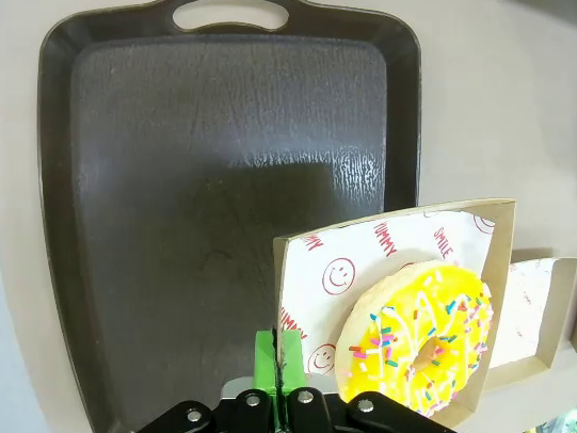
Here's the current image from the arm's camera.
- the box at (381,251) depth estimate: 16.0 centimeters.
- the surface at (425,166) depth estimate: 32.4 centimeters.
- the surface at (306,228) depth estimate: 31.1 centimeters.
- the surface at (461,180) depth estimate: 33.2 centimeters.
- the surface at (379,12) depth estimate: 26.4 centimeters.
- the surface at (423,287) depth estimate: 15.6 centimeters.
